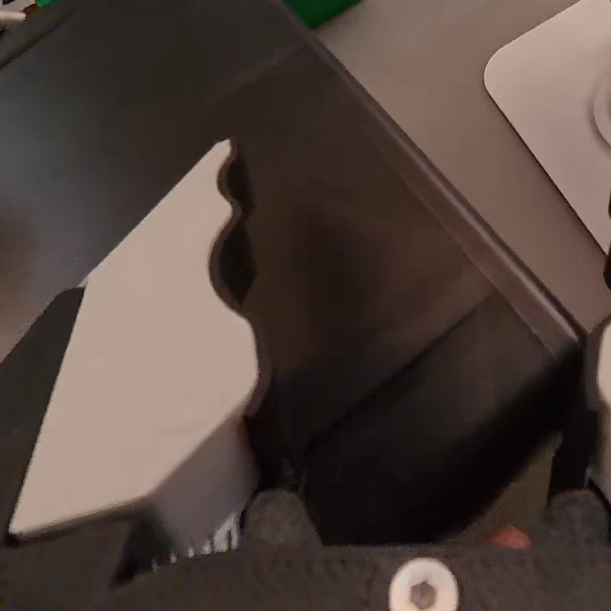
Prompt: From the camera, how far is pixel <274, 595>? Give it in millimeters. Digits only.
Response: 57

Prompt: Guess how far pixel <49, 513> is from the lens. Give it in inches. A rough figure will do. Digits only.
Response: 3

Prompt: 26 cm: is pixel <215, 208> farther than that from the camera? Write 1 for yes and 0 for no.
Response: 0

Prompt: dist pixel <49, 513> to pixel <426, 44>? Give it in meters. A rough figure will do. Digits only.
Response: 0.44

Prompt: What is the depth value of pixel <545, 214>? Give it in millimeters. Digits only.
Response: 340

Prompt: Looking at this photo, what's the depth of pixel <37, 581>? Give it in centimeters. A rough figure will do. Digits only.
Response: 7

